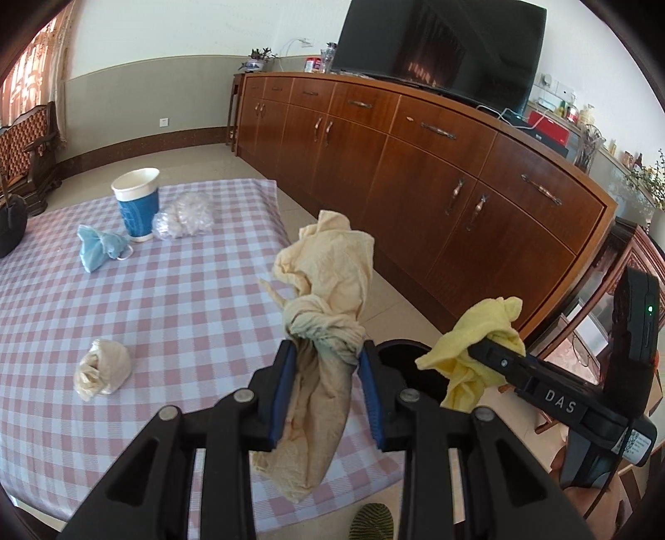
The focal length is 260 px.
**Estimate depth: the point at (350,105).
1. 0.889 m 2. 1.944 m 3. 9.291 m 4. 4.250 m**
1. 0.889 m

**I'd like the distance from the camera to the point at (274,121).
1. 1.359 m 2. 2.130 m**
1. 1.359 m

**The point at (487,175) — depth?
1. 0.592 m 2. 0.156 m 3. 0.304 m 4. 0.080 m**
1. 0.592 m

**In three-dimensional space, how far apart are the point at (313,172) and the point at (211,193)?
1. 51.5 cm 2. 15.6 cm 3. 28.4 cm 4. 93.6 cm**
4. 93.6 cm

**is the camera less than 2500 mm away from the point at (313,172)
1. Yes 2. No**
1. Yes

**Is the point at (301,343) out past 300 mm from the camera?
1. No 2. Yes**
1. No

